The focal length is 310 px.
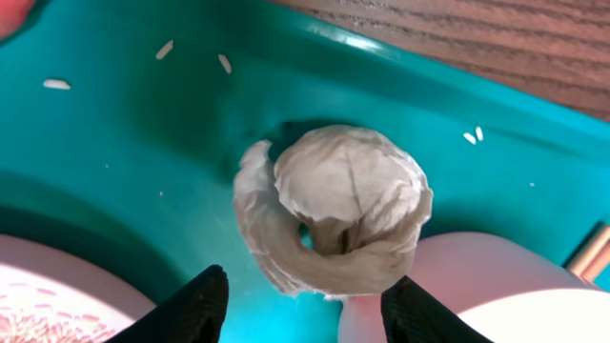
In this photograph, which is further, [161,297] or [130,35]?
[161,297]

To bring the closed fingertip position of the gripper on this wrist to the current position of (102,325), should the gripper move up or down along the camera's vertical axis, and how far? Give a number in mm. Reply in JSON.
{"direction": "down", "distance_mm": 33}

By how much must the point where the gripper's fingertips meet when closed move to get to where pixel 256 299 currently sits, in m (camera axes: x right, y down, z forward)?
(-0.022, 0.025, 0.048)

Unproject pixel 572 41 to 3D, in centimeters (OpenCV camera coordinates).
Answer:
(9.4, -4.6, 10.8)

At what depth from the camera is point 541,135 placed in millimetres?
115

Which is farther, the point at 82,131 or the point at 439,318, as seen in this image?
the point at 82,131

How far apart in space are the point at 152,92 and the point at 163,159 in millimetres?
23

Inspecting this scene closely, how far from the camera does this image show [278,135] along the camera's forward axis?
0.11m

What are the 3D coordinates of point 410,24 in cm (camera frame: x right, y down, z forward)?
(3.4, -4.8, 10.0)

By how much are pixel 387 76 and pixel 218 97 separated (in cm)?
5.5

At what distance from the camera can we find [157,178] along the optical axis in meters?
0.11

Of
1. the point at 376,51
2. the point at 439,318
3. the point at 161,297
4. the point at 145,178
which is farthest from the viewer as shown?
the point at 161,297

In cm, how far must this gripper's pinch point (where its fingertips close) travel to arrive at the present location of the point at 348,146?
4.4

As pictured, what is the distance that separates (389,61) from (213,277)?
7.9 cm

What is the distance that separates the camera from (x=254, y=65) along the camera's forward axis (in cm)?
9.8

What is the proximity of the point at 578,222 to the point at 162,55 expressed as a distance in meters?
0.19

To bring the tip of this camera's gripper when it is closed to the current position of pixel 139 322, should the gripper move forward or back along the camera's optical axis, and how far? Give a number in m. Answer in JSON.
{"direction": "back", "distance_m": 0.035}

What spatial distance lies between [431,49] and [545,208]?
9.4cm

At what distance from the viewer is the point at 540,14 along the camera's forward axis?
10.3 centimetres

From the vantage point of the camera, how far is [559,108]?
101mm

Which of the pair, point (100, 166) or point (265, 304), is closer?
point (100, 166)

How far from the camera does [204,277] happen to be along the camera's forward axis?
82 millimetres

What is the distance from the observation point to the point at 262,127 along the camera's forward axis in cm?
10.7

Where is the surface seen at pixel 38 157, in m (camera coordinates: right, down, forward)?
(-0.090, -0.005, 0.103)

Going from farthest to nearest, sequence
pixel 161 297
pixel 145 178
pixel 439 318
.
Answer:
pixel 161 297
pixel 145 178
pixel 439 318

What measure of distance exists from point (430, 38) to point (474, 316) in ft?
0.29

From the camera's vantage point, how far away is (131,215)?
4.59 inches
